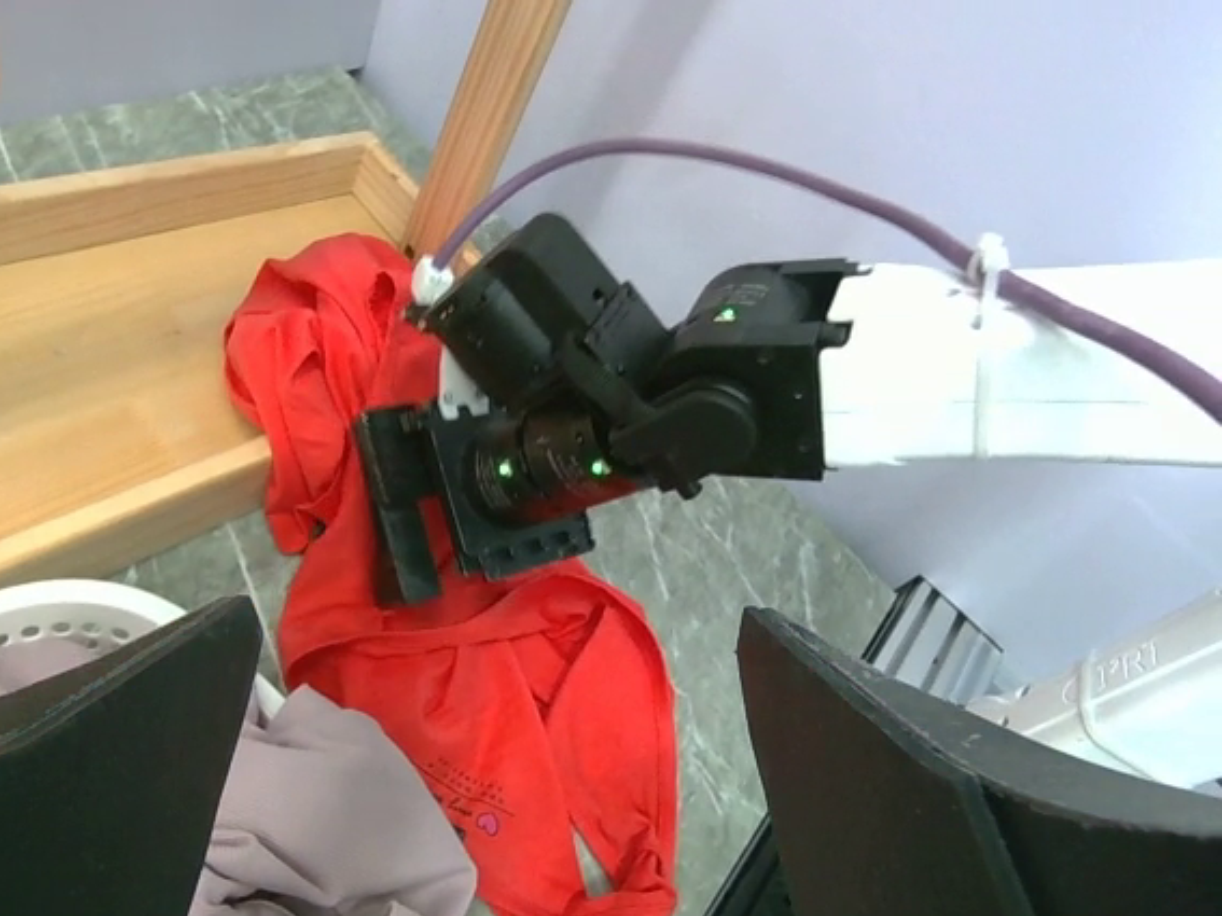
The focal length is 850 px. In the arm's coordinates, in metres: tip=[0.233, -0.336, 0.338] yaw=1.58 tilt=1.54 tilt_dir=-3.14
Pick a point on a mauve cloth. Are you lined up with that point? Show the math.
Mauve cloth: at (339, 873)
Spot straight below the gripper: (300, 873)
Offset right in the picture ≈ 0.013 m
Offset up in the picture ≈ 0.003 m
Picture right, in the arm's axes = (cos(yaw), sin(yaw)) = (cos(1.58), sin(1.58)) = (-0.009, 1.000)
Picture up, in the arm's axes = (-sin(yaw), cos(yaw)) = (-1.000, -0.009)
Move = offset right * picture right + offset up * picture up = 0.013 * (-0.009, 1.000) + 0.003 * (-1.000, -0.009) = (-0.003, 0.013) m
Goal = tip + move = (0.233, -0.336) + (-0.003, 0.013) = (0.230, -0.323) m
Distance to move = sqrt((-0.003)^2 + 0.013^2) = 0.013 m
Lined up (within 0.02 m)? 0.013 < 0.02, so yes
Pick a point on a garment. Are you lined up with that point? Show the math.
Garment: at (520, 688)
Spot straight below the gripper: (300, 873)
Offset right in the picture ≈ 0.122 m
Offset up in the picture ≈ 0.147 m
Picture right, in the arm's axes = (cos(yaw), sin(yaw)) = (cos(1.58), sin(1.58)) = (-0.009, 1.000)
Picture up, in the arm's axes = (-sin(yaw), cos(yaw)) = (-1.000, -0.009)
Move = offset right * picture right + offset up * picture up = 0.122 * (-0.009, 1.000) + 0.147 * (-1.000, -0.009) = (-0.148, 0.121) m
Goal = tip + move = (0.233, -0.336) + (-0.148, 0.121) = (0.085, -0.215) m
Distance to move = sqrt((-0.148)^2 + 0.121^2) = 0.191 m
Lined up (within 0.02 m)? 0.191 >= 0.02, so no
